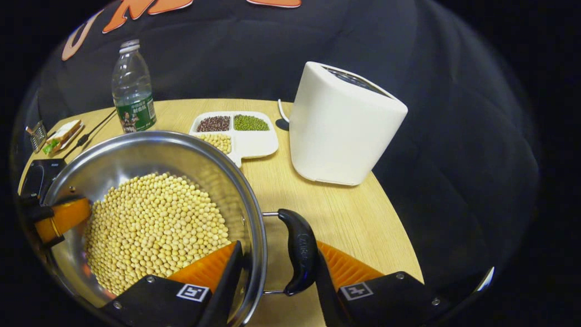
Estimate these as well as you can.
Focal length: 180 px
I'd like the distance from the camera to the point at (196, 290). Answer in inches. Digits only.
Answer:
2.3
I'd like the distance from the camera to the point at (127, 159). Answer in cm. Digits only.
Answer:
17.9
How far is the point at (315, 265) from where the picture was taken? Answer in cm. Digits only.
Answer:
10.8
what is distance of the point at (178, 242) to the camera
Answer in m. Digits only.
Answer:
0.151
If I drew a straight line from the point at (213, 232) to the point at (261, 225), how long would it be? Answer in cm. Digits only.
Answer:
8.5
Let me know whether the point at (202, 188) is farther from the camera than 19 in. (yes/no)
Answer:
no
